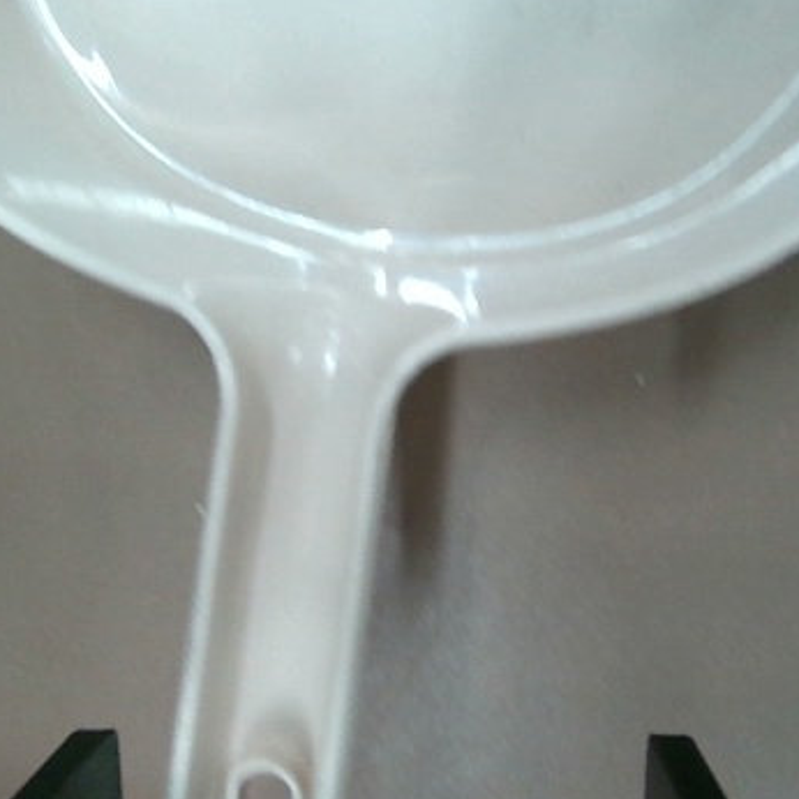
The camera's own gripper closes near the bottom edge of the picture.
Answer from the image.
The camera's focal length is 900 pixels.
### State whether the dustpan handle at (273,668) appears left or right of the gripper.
left

